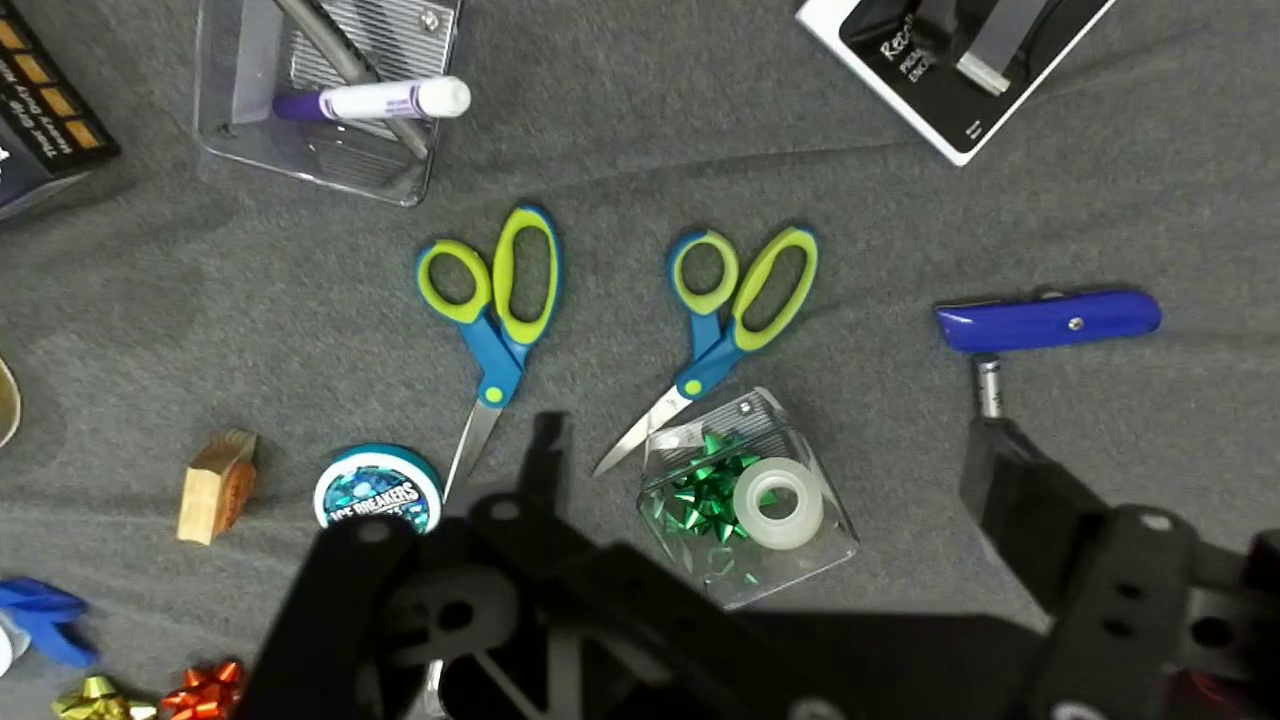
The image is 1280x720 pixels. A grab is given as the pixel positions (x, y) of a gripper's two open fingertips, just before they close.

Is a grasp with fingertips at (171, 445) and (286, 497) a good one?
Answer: Yes

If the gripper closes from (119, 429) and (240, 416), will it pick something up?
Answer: No

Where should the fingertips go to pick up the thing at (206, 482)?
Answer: [[178, 458], [274, 497]]

